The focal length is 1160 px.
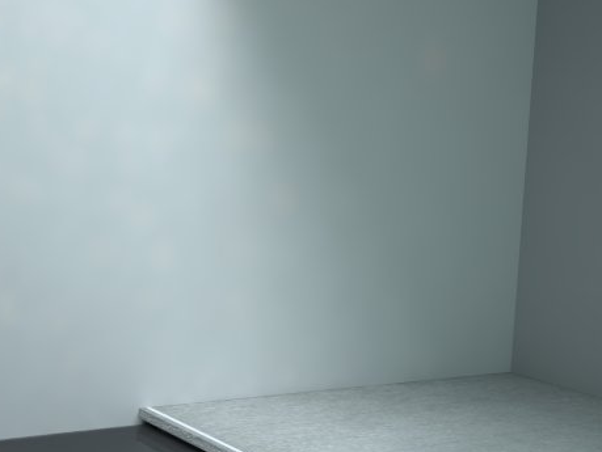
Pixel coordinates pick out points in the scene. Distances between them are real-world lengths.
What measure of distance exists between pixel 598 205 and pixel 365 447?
1.77 metres

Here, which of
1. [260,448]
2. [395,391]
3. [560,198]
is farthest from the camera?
[560,198]

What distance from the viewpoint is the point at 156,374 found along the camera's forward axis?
14.5ft

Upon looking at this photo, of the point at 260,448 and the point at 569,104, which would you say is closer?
the point at 260,448

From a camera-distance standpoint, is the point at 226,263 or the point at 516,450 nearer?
the point at 516,450

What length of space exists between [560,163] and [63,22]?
8.11ft

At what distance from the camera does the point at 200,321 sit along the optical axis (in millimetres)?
4516

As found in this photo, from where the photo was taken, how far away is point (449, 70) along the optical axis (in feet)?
16.9

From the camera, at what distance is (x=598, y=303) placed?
5.20 metres

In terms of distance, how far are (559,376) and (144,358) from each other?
6.65 feet

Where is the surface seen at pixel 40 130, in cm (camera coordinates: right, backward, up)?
(-90, -402, 33)

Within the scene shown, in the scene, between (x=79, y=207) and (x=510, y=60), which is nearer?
(x=79, y=207)

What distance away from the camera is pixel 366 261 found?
16.4ft

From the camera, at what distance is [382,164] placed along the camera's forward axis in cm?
498

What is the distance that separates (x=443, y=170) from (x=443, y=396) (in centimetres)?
98

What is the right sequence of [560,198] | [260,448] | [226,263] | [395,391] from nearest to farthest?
1. [260,448]
2. [226,263]
3. [395,391]
4. [560,198]

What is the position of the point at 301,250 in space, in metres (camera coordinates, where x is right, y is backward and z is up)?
(0.00, -4.77, -0.10)

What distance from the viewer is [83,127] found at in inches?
162

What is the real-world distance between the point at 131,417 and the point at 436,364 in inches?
60.8

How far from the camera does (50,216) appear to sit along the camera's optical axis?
408 centimetres

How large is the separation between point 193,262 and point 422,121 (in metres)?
1.29

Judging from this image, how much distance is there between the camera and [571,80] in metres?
5.31

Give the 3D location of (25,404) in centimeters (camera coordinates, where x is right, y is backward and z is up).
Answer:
(-95, -412, -61)
